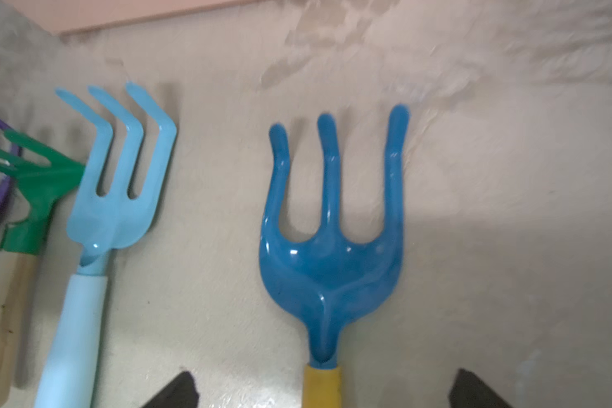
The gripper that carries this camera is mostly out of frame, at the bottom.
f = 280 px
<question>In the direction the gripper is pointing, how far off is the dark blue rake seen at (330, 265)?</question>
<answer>5.6 cm.</answer>
